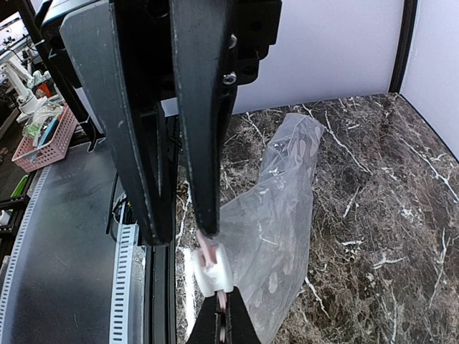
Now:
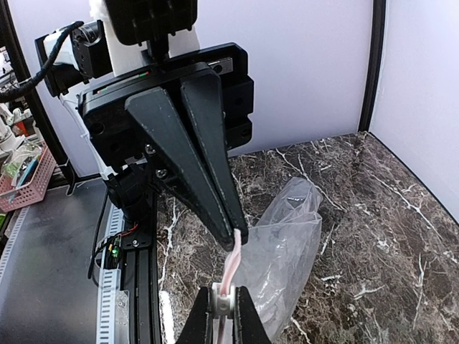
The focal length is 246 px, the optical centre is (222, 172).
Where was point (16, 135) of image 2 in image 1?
[38, 97]
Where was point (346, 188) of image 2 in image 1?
[374, 149]
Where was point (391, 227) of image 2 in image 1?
[417, 196]
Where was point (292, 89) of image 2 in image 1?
[320, 44]
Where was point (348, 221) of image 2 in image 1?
[373, 184]
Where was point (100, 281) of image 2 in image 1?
[118, 236]
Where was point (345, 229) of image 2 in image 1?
[370, 193]
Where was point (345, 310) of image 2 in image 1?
[363, 279]
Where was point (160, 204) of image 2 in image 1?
[181, 158]
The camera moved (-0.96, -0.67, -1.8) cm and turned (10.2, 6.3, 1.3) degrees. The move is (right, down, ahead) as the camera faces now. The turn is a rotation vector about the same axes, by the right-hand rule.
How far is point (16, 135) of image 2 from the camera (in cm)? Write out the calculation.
Match in image 1: (38, 97)
Lens distortion: too large to triangulate
Depth by eye ≈ 97.8 cm
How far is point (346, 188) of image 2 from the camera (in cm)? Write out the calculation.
Match in image 1: (374, 149)
Lens distortion: too large to triangulate
Depth by eye ≈ 55.8 cm
